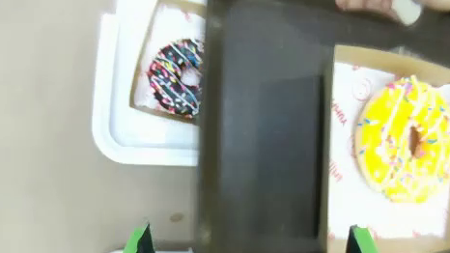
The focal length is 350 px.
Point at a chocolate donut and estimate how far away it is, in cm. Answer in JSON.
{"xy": [179, 98], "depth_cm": 38.6}
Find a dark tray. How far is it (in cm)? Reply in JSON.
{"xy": [275, 25], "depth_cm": 26.8}
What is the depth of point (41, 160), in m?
0.392
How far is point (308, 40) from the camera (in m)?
0.274
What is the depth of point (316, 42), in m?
0.275
